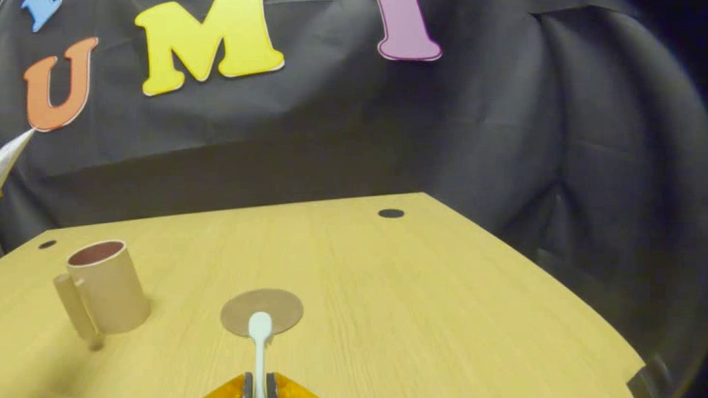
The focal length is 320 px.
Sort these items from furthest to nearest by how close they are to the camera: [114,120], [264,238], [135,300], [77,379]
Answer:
[114,120] → [264,238] → [135,300] → [77,379]

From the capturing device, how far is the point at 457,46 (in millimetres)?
650

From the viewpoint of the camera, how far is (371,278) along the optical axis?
14.36 inches

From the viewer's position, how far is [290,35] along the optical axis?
1.970 ft

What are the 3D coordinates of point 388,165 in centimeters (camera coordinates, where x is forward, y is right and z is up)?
(71.0, 8.1, 8.7)

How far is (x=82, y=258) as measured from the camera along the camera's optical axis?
22.6 cm

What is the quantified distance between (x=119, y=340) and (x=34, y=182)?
791 mm

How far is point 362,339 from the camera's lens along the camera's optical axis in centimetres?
25.1

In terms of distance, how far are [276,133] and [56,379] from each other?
2.074ft

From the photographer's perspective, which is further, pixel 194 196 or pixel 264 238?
pixel 194 196

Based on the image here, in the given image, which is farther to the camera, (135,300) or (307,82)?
(307,82)

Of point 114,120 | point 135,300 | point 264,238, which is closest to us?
point 135,300

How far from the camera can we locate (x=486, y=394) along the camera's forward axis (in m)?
0.177

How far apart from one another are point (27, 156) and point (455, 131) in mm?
1178

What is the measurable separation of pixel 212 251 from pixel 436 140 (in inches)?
21.84

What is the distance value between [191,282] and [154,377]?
18.3cm

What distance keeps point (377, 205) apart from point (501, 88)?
48.4 cm

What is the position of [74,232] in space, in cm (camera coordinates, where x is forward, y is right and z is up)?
(55.9, -71.4, -7.5)

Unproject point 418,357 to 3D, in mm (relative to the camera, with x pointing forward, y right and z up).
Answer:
(226, 63, -146)

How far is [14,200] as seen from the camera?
53.3cm

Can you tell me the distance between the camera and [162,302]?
291mm

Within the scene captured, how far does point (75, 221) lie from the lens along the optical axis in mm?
598

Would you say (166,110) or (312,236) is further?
(166,110)
